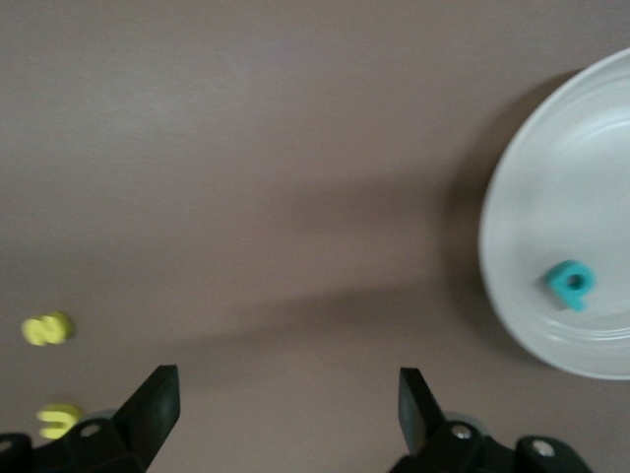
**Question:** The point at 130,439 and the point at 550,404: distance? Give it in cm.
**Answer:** 28.0 cm

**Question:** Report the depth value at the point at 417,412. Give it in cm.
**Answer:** 11.9 cm

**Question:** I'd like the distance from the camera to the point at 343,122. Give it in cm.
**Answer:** 22.8 cm

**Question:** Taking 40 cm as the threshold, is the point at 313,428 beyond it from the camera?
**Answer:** No

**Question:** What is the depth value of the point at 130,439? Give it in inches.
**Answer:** 4.4 in

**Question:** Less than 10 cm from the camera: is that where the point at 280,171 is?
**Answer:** No

